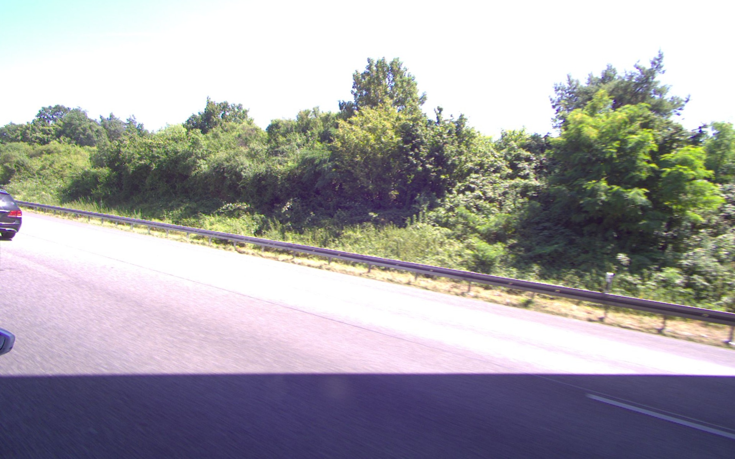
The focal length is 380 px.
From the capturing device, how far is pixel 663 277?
13130 mm

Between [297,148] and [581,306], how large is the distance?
2115 centimetres

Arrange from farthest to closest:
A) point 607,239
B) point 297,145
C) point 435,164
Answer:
point 297,145 > point 435,164 > point 607,239

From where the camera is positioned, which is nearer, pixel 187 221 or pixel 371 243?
pixel 371 243

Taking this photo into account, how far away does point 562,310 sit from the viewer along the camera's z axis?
11199 mm

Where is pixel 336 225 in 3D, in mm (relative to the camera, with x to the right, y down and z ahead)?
(-1755, -727, 20169)

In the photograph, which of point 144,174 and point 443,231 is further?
point 144,174

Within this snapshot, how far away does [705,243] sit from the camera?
1364 cm

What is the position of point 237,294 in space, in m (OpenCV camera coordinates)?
(-2.75, 1.09, 7.86)

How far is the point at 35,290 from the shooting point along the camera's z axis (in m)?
6.00

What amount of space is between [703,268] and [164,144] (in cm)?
3427

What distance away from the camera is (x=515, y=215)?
1763cm

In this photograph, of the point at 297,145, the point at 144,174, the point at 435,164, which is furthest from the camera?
the point at 144,174

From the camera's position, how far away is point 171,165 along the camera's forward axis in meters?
29.1

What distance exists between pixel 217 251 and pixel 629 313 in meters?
15.9

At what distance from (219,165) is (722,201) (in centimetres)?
2682

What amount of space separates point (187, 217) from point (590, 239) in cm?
2416

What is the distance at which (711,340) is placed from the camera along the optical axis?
951 centimetres

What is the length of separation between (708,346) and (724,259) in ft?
23.3

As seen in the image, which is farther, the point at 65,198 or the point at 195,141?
the point at 65,198

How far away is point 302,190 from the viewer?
2452 centimetres

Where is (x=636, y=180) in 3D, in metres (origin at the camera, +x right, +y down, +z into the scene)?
(10.56, -2.27, 14.96)

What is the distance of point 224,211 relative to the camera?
85.5 ft
